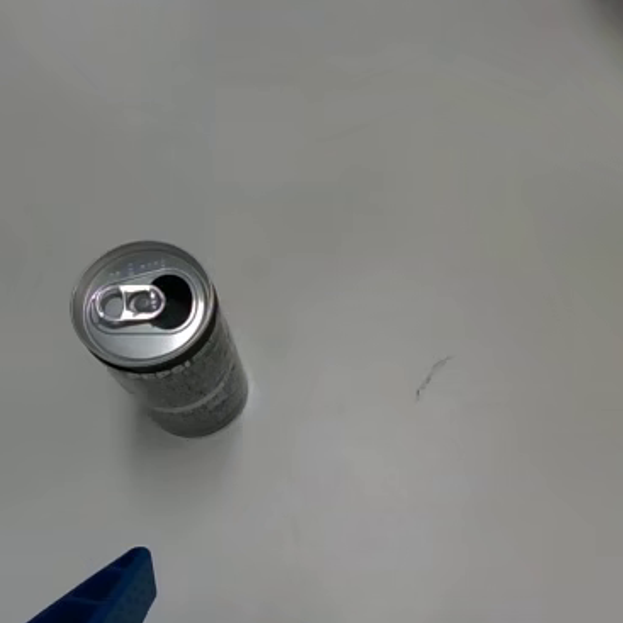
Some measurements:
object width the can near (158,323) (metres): 0.051
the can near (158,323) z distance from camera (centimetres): 24.7
